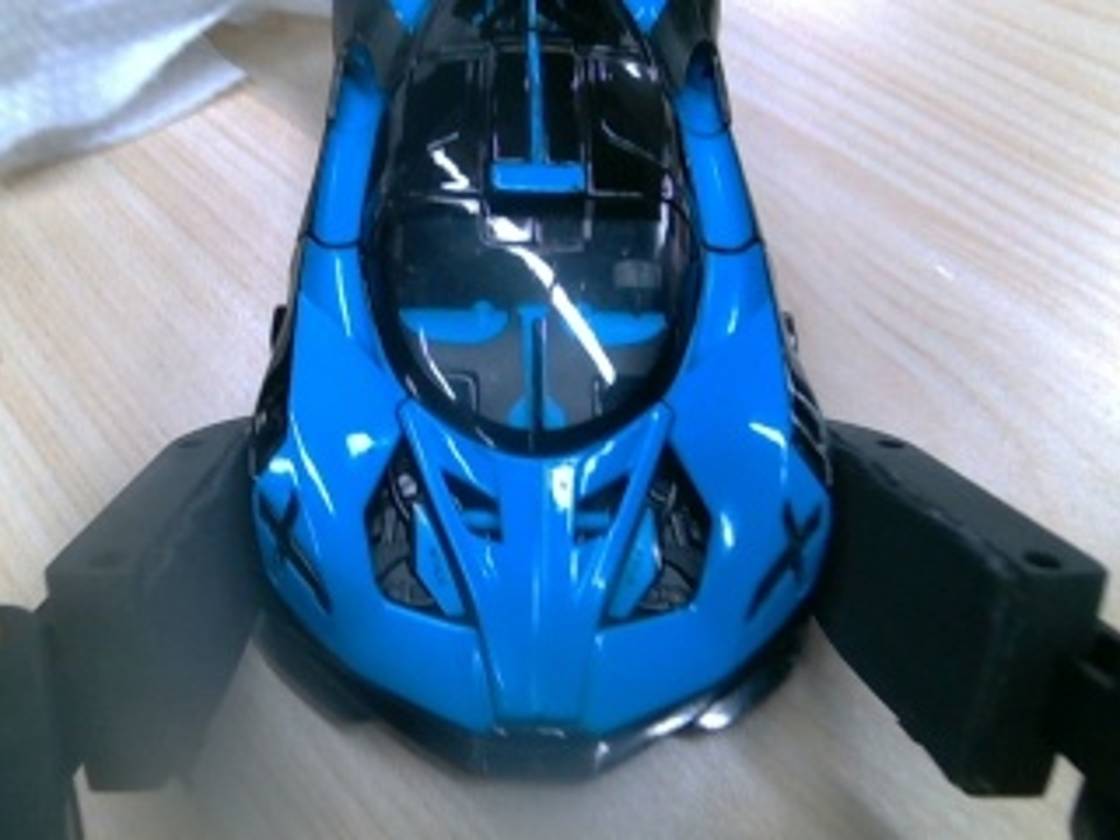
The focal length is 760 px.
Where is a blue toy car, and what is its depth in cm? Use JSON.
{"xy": [540, 449], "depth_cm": 7.7}
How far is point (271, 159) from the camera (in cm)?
14.5
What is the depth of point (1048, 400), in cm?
11.7
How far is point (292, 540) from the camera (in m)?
0.075
